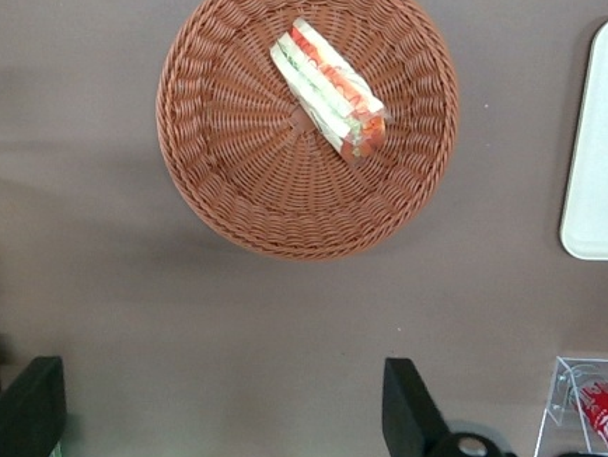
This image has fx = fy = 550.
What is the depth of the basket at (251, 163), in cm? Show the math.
Real size ≈ 28.9 cm
Opposite edges: (157, 108), (457, 108)
Apparent size = 457 − 157 = 300 px
Depth = focal length × real size / apparent size = 550 × 28.9 / 300 = 53.0 cm
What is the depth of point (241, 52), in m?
0.556
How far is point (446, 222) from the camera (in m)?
0.611
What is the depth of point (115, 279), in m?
0.638
